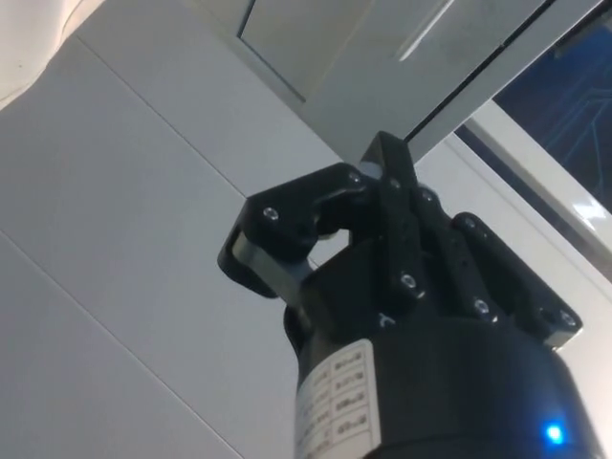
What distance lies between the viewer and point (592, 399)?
1.347m

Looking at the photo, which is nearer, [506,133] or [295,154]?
[295,154]

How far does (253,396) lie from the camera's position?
50.92 inches

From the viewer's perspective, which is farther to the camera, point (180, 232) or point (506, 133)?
point (506, 133)

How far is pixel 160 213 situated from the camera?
1.307 metres

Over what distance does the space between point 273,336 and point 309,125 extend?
2.868 feet

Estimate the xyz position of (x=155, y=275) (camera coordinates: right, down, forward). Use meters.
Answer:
(-0.340, 0.080, 1.299)

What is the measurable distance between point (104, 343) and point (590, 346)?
3.612 feet

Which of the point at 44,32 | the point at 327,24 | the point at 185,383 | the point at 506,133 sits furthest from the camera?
the point at 506,133

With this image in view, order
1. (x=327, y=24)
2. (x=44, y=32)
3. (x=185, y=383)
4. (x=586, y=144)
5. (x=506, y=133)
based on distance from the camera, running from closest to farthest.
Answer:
(x=327, y=24), (x=44, y=32), (x=185, y=383), (x=506, y=133), (x=586, y=144)

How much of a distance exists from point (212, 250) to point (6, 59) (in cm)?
79.4

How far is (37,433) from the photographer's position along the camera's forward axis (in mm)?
1247

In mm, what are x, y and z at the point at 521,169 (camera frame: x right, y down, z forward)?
(699, -230, 1912)

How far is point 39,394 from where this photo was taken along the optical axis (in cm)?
125.5

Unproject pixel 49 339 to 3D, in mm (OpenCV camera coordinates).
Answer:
(-559, 216, 1267)

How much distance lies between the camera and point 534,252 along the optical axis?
1367 mm

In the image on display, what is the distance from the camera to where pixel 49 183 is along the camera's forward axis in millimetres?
1287

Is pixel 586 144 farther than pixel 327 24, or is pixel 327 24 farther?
pixel 586 144

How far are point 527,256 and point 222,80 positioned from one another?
0.816 meters

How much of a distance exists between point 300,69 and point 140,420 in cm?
102.5

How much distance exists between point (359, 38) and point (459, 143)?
1.028 m

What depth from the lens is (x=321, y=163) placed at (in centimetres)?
134.0

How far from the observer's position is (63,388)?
1.261 metres
